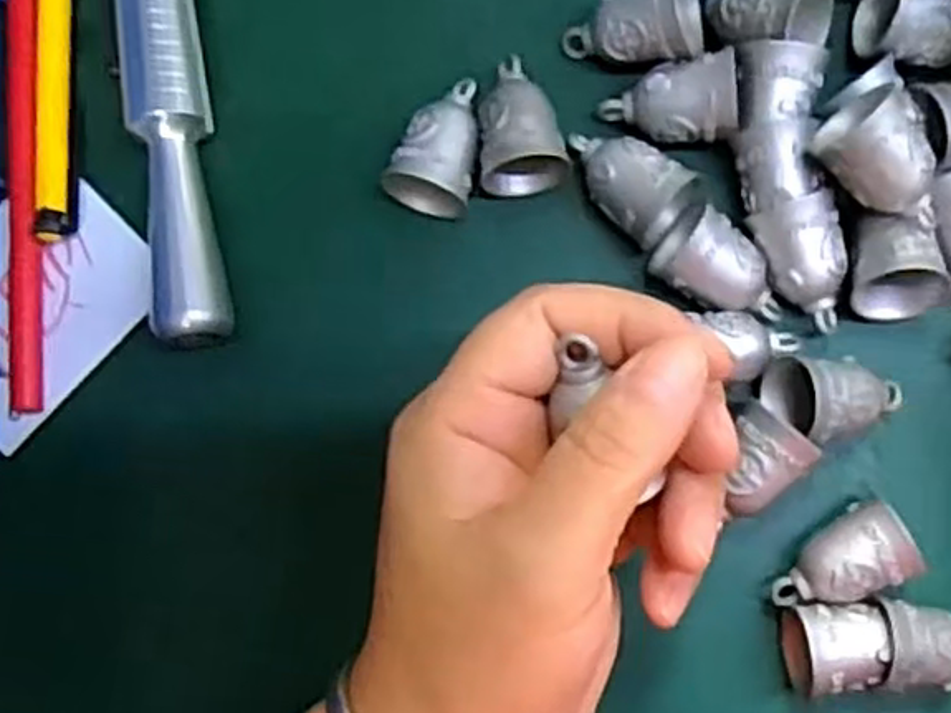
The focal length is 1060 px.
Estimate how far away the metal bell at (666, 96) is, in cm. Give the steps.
Opposite edges: (596, 111), (737, 73)
Real size: about 4.0 cm
Size in pixels = sqrt((737 - 596)^2 + (111 - 73)^2) = 146 px
Depth = focal length * real size / size in pixels = 1060 * 4.0 / 146 = 29.0 cm
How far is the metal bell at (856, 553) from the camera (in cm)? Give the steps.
Opposite edges: (774, 605), (905, 524)
Real size: about 4.1 cm
Size in pixels = sqrt((905 - 774)^2 + (605 - 524)^2) = 154 px
Depth = focal length * real size / size in pixels = 1060 * 4.1 / 154 = 28.2 cm
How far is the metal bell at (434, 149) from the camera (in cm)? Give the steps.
Opposite edges: (466, 78), (423, 216)
Real size: about 4.0 cm
Size in pixels = sqrt((466 - 423)^2 + (216 - 78)^2) = 145 px
Depth = focal length * real size / size in pixels = 1060 * 4.0 / 145 = 29.2 cm
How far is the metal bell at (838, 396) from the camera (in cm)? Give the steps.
Opposite edges: (756, 396), (901, 396)
Real size: about 3.9 cm
Size in pixels = 901 - 756 = 145 px
Depth = focal length * real size / size in pixels = 1060 * 3.9 / 145 = 28.5 cm
